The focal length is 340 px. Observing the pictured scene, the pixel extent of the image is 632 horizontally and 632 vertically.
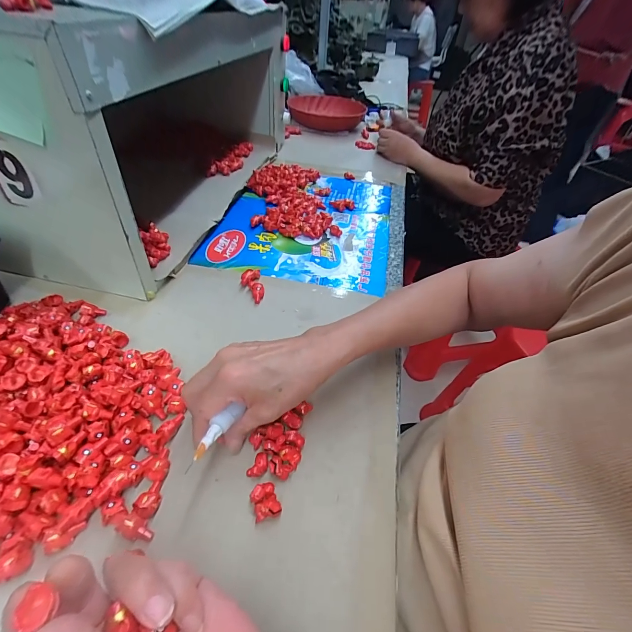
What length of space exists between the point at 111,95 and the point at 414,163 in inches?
29.73

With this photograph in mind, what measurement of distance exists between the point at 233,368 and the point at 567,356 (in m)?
0.238

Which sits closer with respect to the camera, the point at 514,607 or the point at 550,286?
the point at 514,607

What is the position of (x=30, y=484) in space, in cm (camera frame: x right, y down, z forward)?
(-21.4, 12.7, 25.5)

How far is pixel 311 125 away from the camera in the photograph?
3.262 ft

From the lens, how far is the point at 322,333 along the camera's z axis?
0.306 meters

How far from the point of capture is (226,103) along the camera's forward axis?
69.9cm

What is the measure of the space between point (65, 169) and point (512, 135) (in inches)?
30.22

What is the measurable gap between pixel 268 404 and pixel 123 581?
13.4cm

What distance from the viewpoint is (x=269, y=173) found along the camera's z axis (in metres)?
0.740

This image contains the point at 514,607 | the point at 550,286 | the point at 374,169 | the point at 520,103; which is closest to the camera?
the point at 514,607

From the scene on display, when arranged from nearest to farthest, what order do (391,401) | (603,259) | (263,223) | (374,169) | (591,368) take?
(591,368) → (603,259) → (391,401) → (263,223) → (374,169)

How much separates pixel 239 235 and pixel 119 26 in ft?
0.956

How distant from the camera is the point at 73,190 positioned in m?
0.355

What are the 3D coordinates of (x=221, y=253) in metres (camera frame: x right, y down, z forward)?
(-0.148, -0.098, 0.528)

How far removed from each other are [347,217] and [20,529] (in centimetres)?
59.2

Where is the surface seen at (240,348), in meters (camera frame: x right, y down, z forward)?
(-0.063, 0.028, 0.284)

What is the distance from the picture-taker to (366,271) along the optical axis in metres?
0.522

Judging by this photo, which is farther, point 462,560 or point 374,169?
point 374,169

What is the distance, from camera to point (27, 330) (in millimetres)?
346

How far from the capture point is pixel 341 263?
20.83 inches

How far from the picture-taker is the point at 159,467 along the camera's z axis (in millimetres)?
281

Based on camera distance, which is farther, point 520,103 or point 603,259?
point 520,103
